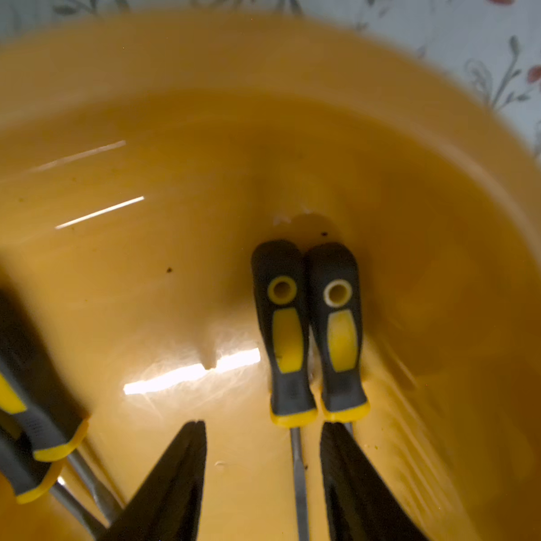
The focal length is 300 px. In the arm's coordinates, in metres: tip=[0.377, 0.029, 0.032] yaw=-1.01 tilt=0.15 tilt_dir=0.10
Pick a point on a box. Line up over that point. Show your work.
Box: pixel (176, 163)
Where the gripper would land: (267, 411)
Offset right in the picture ≈ -0.026 m
Offset up in the picture ≈ 0.077 m
Picture right, in the arm's axes = (cos(yaw), sin(yaw)) = (cos(-1.01), sin(-1.01)) = (0.532, -0.847)
Picture up, in the arm's axes = (-sin(yaw), cos(yaw)) = (0.847, 0.532)
Move = offset right × picture right + offset up × picture up = -0.026 × (0.532, -0.847) + 0.077 × (0.847, 0.532) = (0.051, 0.063) m
Goal = tip + move = (0.377, 0.029) + (0.051, 0.063) = (0.428, 0.092) m
Distance to move = √(0.051² + 0.063²) = 0.081 m
Already lined up (within 0.02 m)? 0.081 ≥ 0.02, so no
